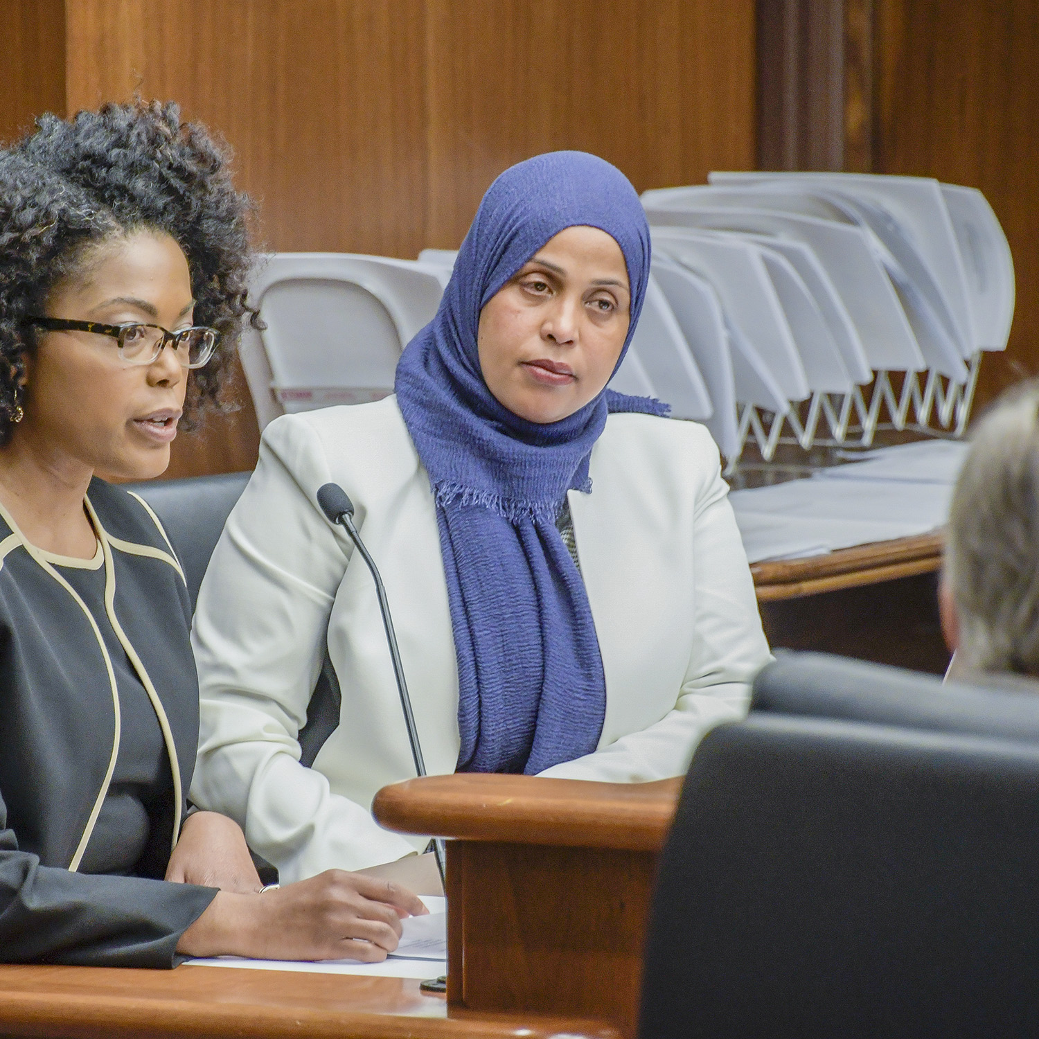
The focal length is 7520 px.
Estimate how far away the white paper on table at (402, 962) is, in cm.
575.6
